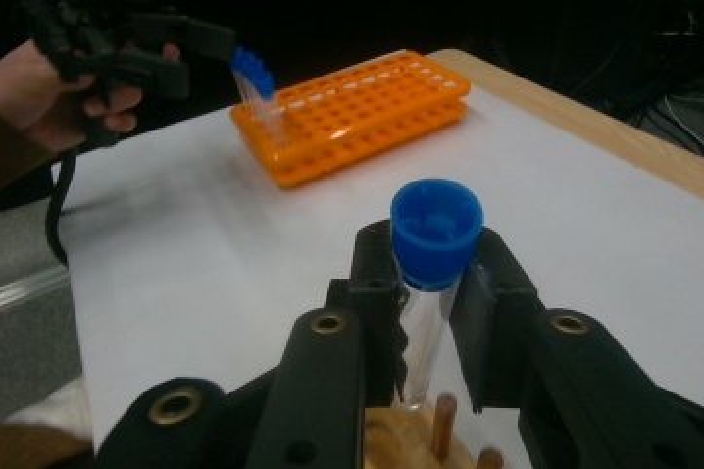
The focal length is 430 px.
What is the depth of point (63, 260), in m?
0.42
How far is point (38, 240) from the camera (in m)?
1.36
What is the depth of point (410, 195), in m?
0.08
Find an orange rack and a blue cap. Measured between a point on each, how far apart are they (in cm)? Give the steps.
Orange rack: at (363, 108), depth ≈ 44.2 cm
Blue cap: at (436, 207), depth ≈ 8.1 cm
Gap in the image plane ≈ 12.9 cm
Depth gap = 44.2 − 8.1 = 36.1 cm
Straight-line distance = √(gap in the image plane² + depth gap²) = √(12.9² + 36.1²) = 38.3 cm
